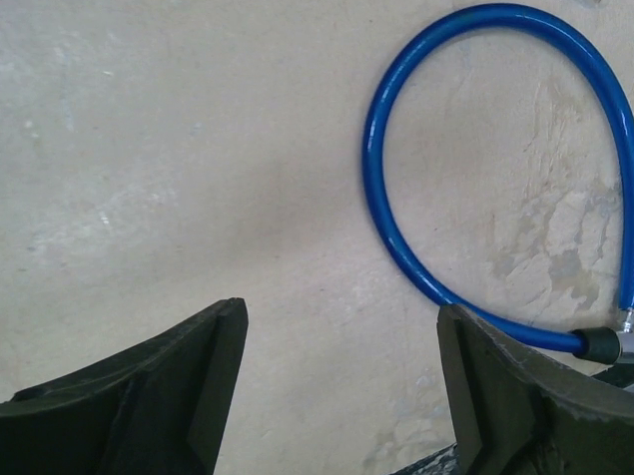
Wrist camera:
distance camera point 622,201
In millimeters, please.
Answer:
About 259 mm from the camera.
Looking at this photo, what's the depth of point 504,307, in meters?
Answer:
It's 0.262 m away.
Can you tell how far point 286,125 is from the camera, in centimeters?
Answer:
Close to 22.6 cm.
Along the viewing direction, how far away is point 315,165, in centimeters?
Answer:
23.2 cm or so.
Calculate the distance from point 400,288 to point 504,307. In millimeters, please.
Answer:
I get 72 mm.
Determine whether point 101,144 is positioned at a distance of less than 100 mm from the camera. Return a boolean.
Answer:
false
